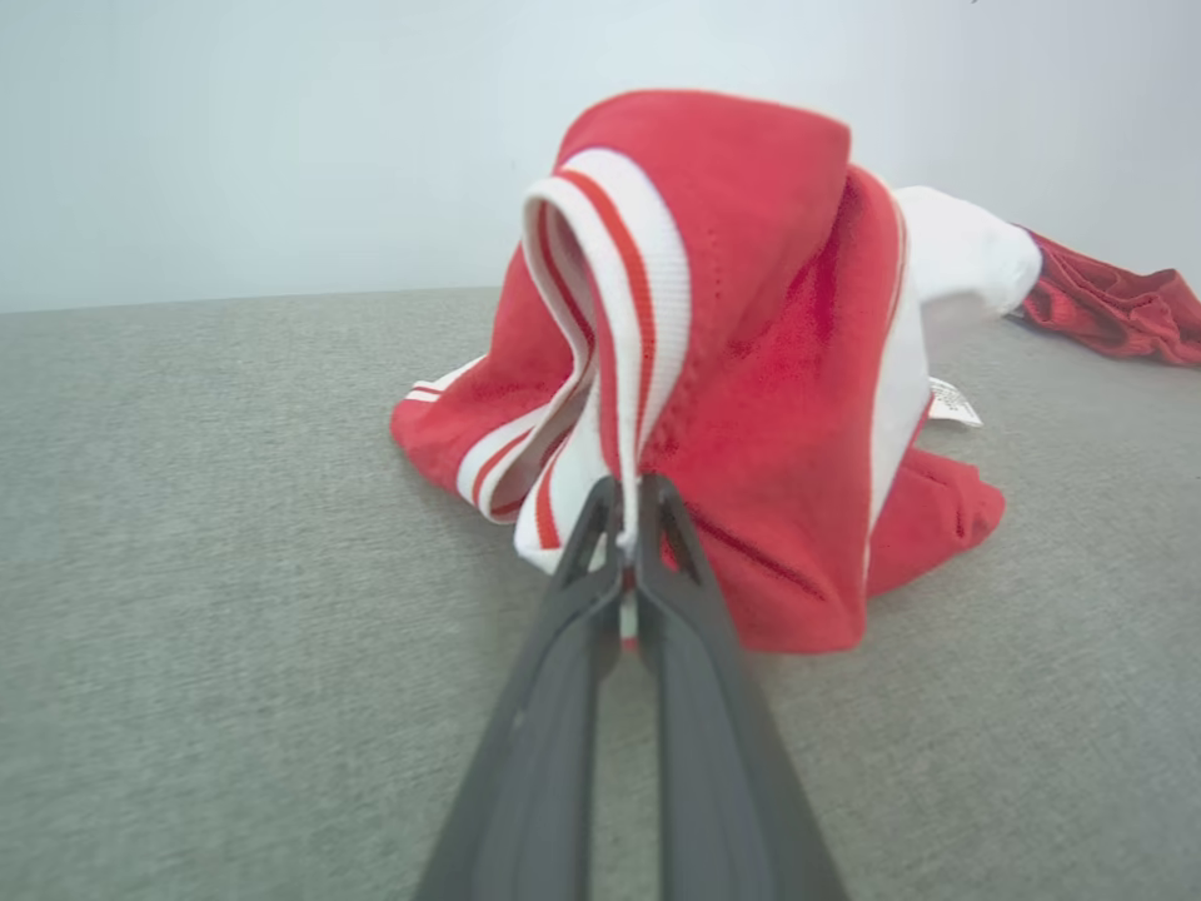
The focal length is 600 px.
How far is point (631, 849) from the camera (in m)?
0.129
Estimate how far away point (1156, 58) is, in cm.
67.1
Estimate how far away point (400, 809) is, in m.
0.127
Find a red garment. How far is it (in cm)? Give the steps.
Position in the image: (1134, 314)
Endpoints: (1120, 356), (1141, 276)
Span in pixels = √((1141 − 1120)² + (356 − 276)²) = 83 px
Actual span ≈ 5.2 cm
Distance = focal length × actual span / span in pixels = 600 × 5.2 / 83 = 37.6 cm
